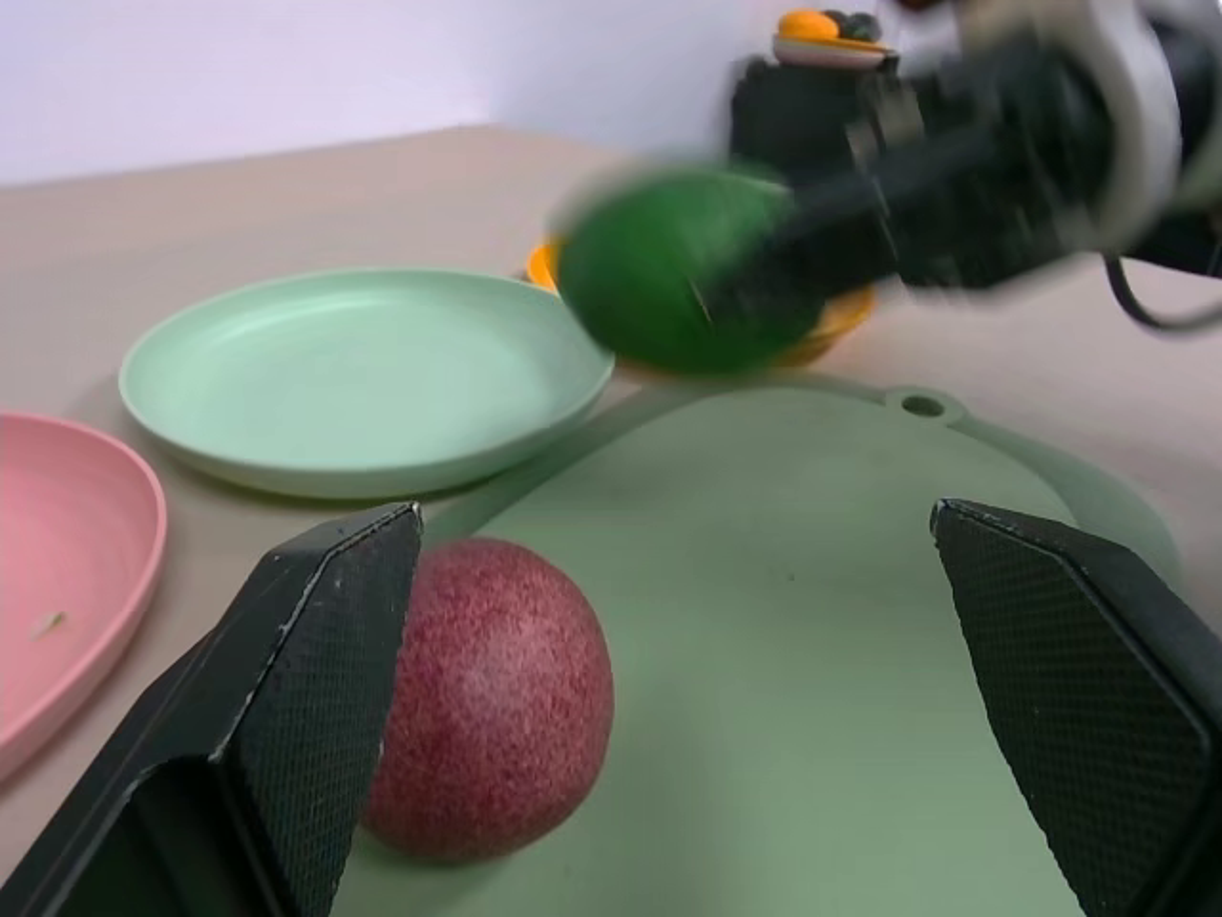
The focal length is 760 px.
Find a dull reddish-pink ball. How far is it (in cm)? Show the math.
Pixel: (503, 711)
Opposite edges: (470, 858), (533, 553)
Span in pixels = sqrt((533 - 470)^2 + (858 - 553)^2) = 311 px
Physical span ≈ 5.6 cm
Distance from the camera = focal length * physical span / span in pixels = 760 * 5.6 / 311 = 13.7 cm
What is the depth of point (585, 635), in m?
0.146
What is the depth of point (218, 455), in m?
0.234
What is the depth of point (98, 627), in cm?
19.8
